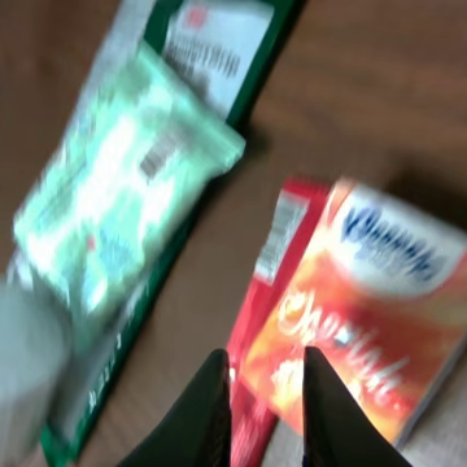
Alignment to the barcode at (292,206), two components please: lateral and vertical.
Right by 1.2 cm / up by 1.0 cm.
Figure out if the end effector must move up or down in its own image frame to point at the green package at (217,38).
Up.
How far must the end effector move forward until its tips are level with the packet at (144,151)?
Around 11.3 cm.
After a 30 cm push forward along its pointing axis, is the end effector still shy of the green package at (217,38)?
Nope.
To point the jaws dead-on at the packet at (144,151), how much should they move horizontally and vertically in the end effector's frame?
Left by 5.2 cm / up by 2.6 cm.
